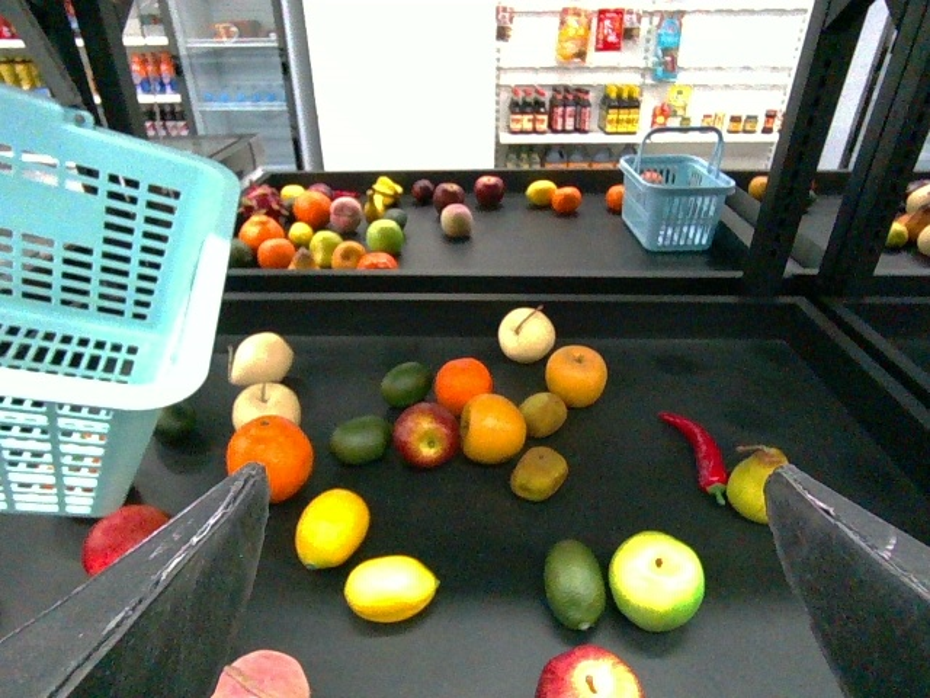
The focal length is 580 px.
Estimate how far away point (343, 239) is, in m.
1.389
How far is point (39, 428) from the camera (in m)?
0.408
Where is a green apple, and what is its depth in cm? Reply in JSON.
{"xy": [654, 573], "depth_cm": 51.9}
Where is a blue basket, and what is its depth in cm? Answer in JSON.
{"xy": [673, 211], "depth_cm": 127.7}
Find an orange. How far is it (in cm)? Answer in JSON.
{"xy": [272, 442], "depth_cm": 64.5}
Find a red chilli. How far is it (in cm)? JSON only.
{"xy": [712, 471], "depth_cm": 68.0}
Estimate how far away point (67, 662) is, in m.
0.059
